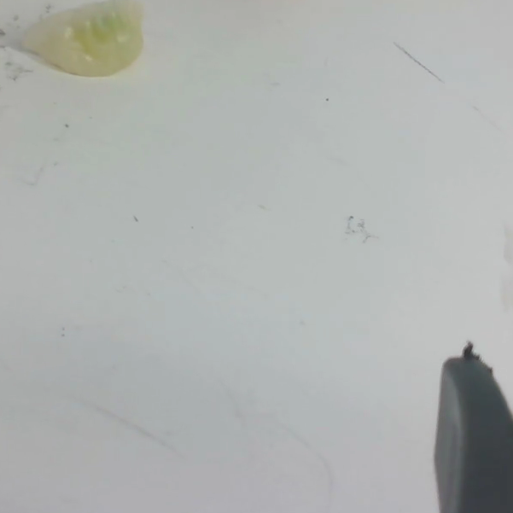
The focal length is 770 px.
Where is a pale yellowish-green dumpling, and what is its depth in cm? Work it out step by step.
Position in the image: (87, 37)
Opposite edges: (36, 54), (141, 29)
Span in the image = √((141 - 36)² + (54 - 29)²) = 108 px
Actual span ≈ 4.9 cm
Distance = focal length · actual span / span in the image = 770 · 4.9 / 108 = 34.9 cm
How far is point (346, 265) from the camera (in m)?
0.298
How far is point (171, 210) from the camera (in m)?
0.301
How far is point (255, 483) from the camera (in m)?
0.225
